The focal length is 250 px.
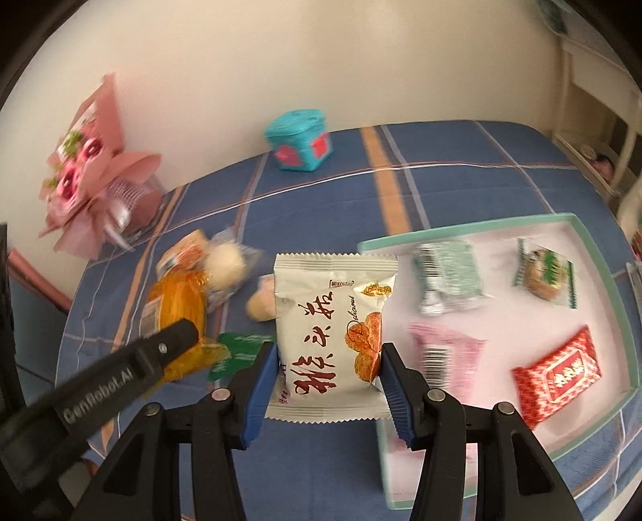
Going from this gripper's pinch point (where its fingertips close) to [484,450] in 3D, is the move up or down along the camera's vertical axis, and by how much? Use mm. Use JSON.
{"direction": "down", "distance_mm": 21}

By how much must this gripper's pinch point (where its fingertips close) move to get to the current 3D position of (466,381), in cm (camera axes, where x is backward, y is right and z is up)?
(-0.7, 9.3, -3.0)

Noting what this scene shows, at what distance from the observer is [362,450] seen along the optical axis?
0.530ft

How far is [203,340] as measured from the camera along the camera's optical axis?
146 millimetres

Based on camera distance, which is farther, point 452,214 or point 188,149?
point 188,149

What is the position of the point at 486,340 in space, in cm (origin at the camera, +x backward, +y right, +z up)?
(-17.6, 13.9, -5.0)

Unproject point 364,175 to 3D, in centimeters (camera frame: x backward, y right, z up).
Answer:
(-31.6, 5.4, 14.8)

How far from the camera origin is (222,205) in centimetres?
36.9

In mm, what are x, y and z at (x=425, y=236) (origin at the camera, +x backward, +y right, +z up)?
(-216, 95, 43)

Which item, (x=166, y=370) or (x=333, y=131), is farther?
(x=333, y=131)

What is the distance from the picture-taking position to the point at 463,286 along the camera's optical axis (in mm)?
181

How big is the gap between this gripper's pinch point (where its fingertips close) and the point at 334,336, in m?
0.023

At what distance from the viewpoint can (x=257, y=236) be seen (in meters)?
0.306

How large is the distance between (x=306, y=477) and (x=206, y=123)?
1.838 ft

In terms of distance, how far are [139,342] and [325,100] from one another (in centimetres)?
45.5

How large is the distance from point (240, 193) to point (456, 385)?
0.388 metres

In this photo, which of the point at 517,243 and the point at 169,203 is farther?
the point at 169,203

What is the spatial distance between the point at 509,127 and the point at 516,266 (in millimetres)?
378

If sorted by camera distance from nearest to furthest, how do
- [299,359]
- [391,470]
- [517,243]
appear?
[299,359], [391,470], [517,243]

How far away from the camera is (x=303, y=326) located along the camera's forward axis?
0.115 metres

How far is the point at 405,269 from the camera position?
0.230m

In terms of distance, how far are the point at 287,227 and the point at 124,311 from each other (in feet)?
1.041

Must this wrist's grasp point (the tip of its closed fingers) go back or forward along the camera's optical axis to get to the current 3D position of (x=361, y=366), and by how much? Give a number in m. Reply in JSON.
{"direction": "back", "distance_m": 0.025}

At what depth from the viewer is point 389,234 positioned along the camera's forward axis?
0.847 ft

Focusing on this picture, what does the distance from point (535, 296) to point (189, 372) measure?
302mm

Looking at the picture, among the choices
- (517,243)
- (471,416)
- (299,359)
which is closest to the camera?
(471,416)

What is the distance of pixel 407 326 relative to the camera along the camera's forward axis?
20.3cm
